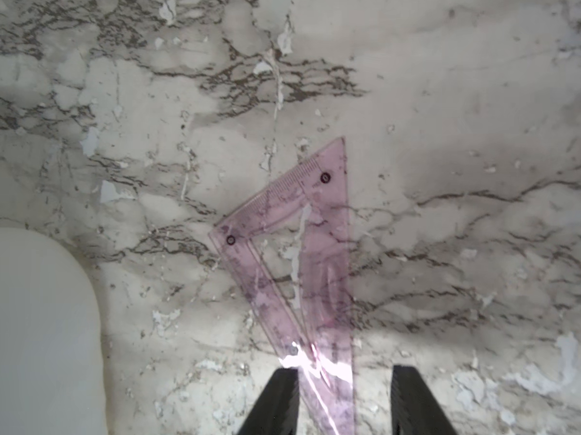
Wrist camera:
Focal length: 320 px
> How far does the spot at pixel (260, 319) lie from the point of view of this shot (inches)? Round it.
6
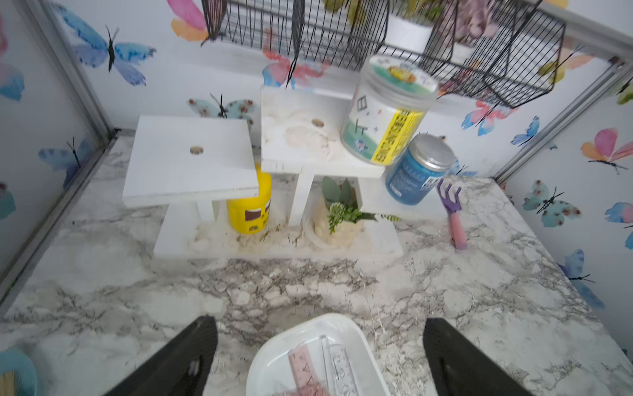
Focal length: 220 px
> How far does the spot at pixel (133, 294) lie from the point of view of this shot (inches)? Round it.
13
